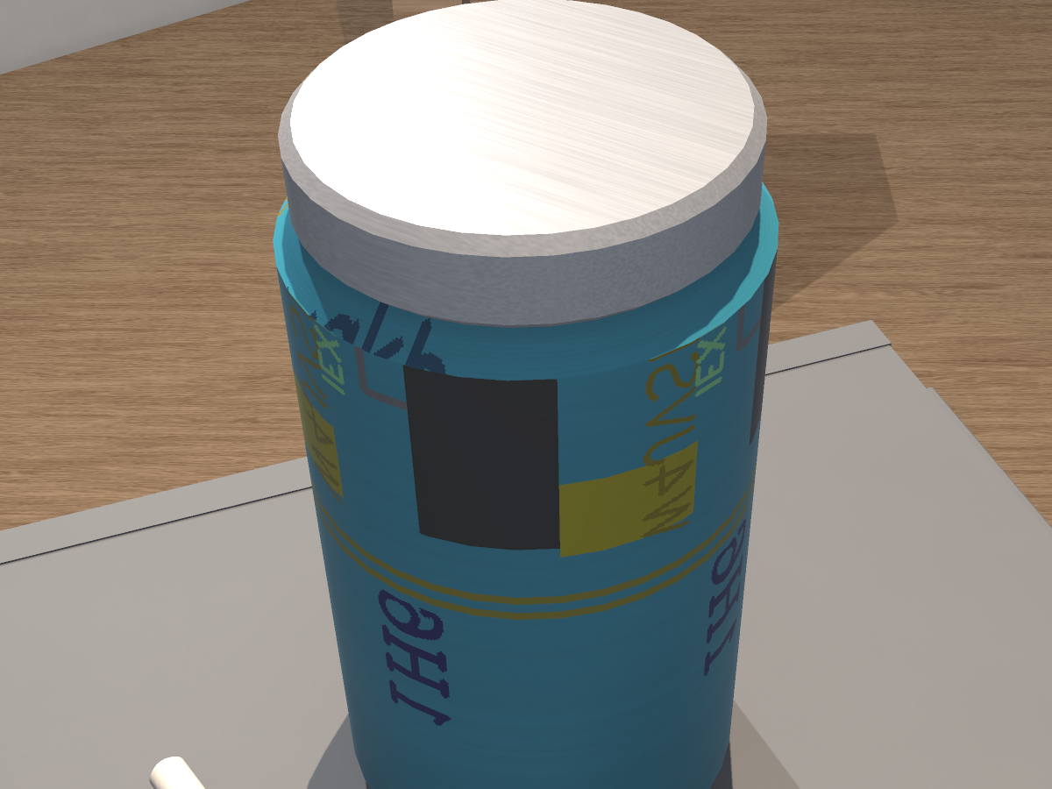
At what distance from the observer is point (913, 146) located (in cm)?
295.2

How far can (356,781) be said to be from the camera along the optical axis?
0.31 m

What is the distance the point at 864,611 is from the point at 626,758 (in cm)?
9.3

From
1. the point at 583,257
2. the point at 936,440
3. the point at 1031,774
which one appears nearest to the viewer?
the point at 583,257

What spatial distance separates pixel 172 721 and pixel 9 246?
2623 millimetres

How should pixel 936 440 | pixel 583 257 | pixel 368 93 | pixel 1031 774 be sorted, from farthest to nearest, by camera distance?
pixel 936 440 > pixel 1031 774 > pixel 368 93 > pixel 583 257

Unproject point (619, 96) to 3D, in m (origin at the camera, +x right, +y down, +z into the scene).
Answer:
(0.014, -0.043, 0.222)

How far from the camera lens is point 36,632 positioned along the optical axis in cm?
33.8

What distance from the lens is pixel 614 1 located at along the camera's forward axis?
345.1 cm

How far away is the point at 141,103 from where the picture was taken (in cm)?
315.5

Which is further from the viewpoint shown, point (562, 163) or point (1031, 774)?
point (1031, 774)

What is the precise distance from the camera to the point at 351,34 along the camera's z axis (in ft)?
11.03

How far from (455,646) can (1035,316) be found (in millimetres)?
2456

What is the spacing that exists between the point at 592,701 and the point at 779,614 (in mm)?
96

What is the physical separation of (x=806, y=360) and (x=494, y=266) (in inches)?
8.60

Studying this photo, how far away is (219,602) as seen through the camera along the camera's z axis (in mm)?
343

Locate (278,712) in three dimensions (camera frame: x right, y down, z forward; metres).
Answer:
(-0.052, 0.066, 0.319)

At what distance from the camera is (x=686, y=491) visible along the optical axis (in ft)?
0.75

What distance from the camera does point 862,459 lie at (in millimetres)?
373

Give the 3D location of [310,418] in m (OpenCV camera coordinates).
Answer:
(-0.033, 0.004, 0.237)

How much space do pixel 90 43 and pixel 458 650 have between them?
3335 mm

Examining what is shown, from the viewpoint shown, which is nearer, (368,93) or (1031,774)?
(368,93)
